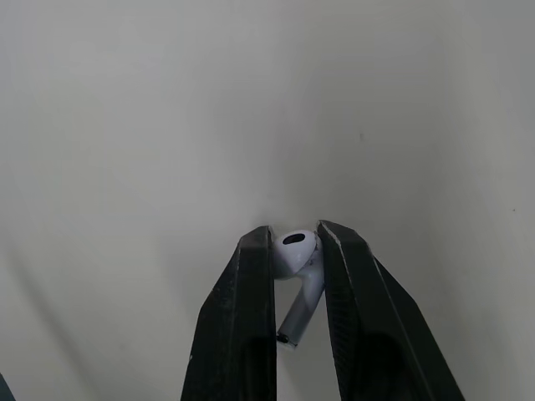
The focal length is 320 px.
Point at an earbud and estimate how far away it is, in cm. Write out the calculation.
Pixel: (298, 254)
Edges: (296, 230), (301, 336)
Size in pixels = √((301 − 296)² + (336 − 230)²) = 106 px
Real size ≈ 3.0 cm
Distance from the camera = focal length × real size / size in pixels = 320 × 3.0 / 106 = 9.1 cm
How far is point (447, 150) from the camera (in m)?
0.094
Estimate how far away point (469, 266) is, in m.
0.100
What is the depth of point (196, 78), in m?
0.093
